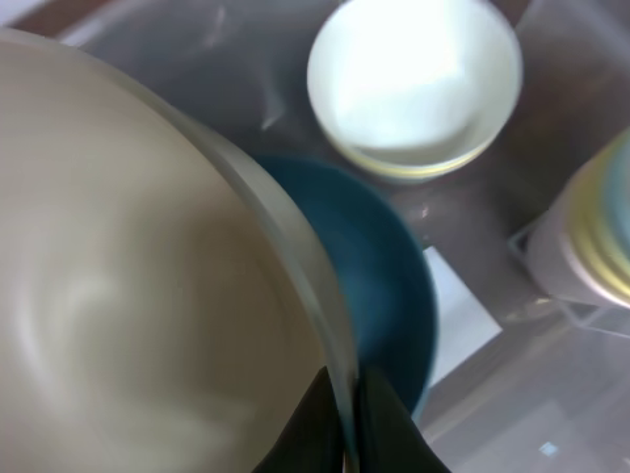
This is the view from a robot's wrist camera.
Is point 315,428 less than 0.03 m away from where the picture was taken? No.
If I drew a straight line from point 15,346 to point 374,379, how long would it be in meters? 0.116
What distance is point 427,234 from the camera at in meters? 0.284
How far into the scene is point 15,346, counting from the camera in meters? 0.135
